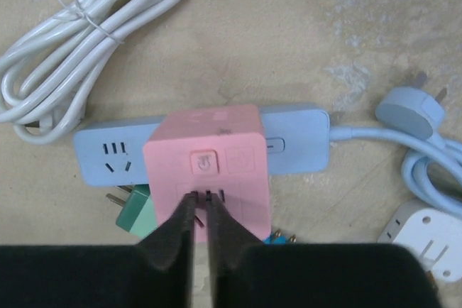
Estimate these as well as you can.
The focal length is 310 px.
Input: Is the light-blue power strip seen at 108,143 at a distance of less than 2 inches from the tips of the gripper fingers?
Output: no
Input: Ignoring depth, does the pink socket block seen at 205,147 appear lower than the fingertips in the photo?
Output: no
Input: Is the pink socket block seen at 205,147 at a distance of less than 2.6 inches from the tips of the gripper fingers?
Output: yes
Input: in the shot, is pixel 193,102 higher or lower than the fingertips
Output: higher
